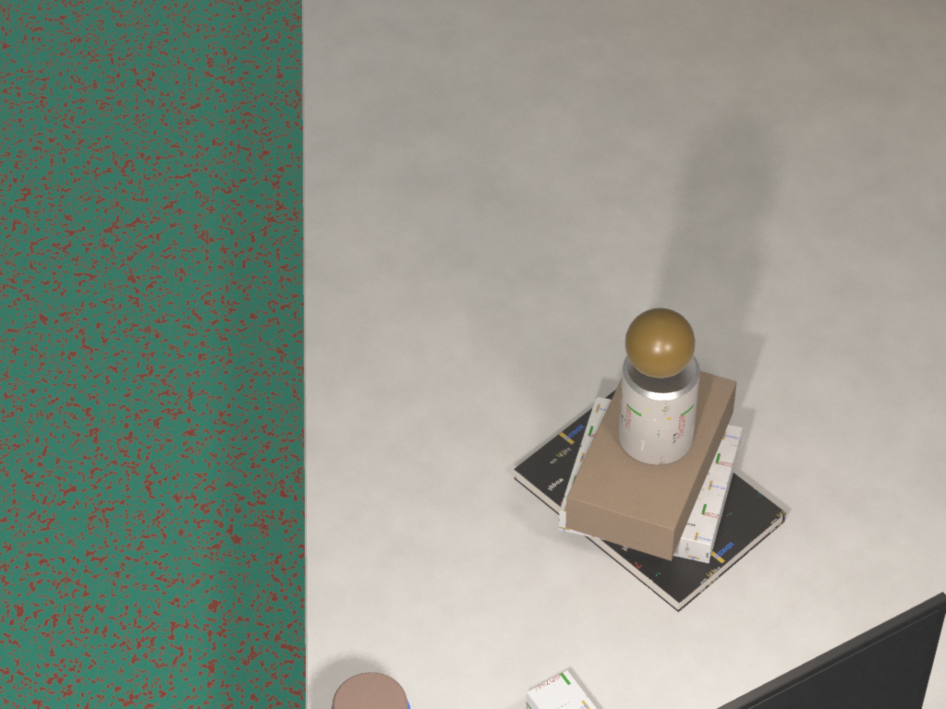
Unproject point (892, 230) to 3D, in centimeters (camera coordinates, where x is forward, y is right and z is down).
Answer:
(272.7, 47.1, -13.9)

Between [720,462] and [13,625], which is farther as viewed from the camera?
[13,625]

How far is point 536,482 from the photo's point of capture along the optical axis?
8.144ft

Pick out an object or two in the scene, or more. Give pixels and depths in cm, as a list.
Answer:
- box [646, 491]: 236.8 cm
- ball [660, 342]: 226.9 cm

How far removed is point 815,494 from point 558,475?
264 millimetres

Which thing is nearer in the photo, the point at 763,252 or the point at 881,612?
the point at 881,612

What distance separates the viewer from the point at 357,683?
86.32 inches

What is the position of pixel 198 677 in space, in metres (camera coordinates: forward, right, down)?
(3.143, -0.355, 0.418)

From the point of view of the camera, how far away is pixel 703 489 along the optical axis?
2.434 m

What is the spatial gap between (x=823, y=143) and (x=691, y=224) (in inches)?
8.07

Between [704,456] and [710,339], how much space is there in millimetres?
260

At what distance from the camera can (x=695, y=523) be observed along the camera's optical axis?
2.407 m

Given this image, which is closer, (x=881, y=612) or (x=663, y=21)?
(x=881, y=612)

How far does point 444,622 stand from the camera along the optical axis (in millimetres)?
2393

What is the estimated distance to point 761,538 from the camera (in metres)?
2.454

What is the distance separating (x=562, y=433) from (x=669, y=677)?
30.4 centimetres

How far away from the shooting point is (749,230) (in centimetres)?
272.9

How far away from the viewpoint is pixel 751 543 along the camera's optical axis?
2.441 m
